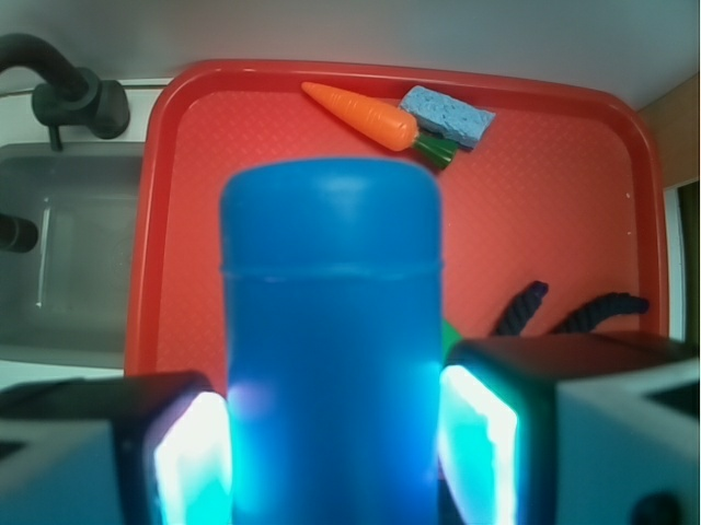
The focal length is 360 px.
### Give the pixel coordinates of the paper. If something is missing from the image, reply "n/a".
n/a

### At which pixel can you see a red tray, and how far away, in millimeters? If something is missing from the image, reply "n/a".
(548, 218), 267 mm

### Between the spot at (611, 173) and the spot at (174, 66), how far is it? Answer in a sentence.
As the crow flies, the spot at (174, 66) to the spot at (611, 173) is 350 mm.

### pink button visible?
no

